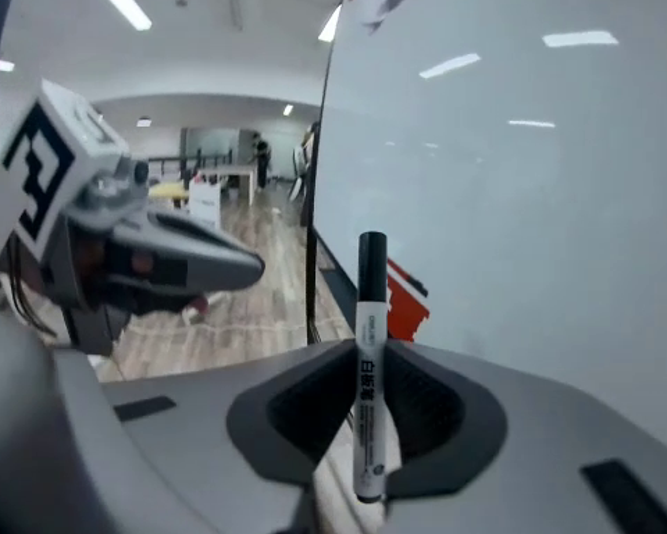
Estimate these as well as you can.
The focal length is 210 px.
What's the camera's distance to the marker @ (370, 369)?
Answer:
The depth is 111 mm.
How far is the surface at (452, 152) from where the picture was taken?
Answer:
Roughly 154 mm.
Work out how far the surface at (507, 155) is from the camera's viewpoint.
Answer:
105 mm.
